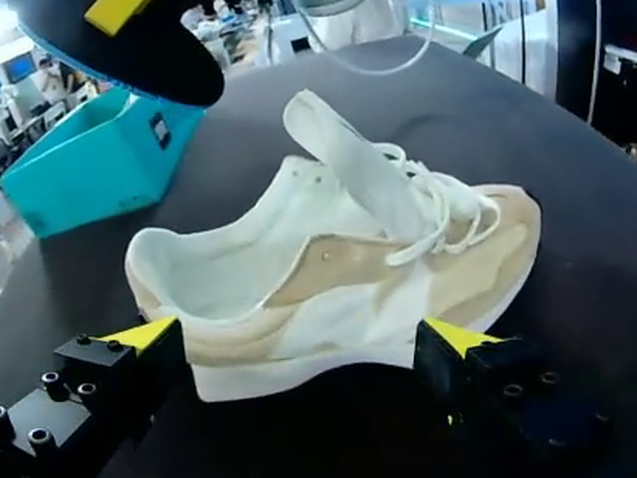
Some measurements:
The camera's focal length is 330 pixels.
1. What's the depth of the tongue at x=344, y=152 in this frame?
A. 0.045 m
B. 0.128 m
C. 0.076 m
B
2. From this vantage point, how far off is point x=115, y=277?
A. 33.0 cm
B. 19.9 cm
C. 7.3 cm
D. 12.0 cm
A
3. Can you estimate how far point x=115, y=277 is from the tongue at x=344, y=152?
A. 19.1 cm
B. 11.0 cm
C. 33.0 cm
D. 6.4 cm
C
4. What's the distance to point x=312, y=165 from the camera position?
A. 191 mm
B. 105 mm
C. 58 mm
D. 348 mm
A
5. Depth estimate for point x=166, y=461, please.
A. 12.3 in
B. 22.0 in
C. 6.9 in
C
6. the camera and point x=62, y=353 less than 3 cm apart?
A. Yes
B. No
B
